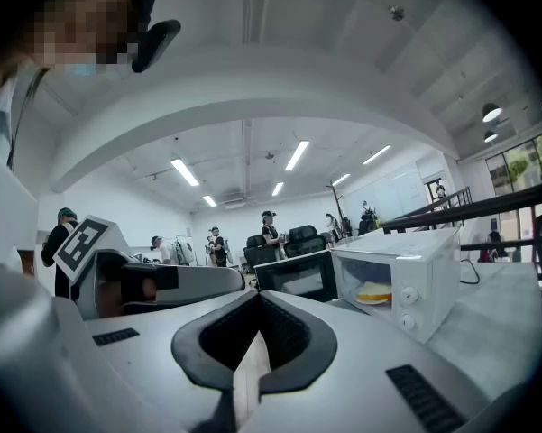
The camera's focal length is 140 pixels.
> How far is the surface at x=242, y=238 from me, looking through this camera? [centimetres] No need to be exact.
Its depth is about 487 cm.
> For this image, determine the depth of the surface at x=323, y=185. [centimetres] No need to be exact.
Around 545 cm.
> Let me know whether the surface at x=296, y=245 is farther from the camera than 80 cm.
yes
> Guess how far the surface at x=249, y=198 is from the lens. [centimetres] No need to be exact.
Its depth is about 520 cm.
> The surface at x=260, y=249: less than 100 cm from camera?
no
